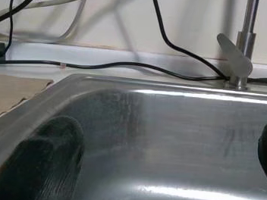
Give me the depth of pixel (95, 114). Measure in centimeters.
42.2 cm
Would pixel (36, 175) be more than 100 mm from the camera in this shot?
no
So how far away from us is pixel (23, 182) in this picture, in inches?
2.5 in
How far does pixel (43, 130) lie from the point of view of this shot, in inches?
3.3 in
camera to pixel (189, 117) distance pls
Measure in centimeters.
46.2 cm
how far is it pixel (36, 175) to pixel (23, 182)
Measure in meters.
0.003 m
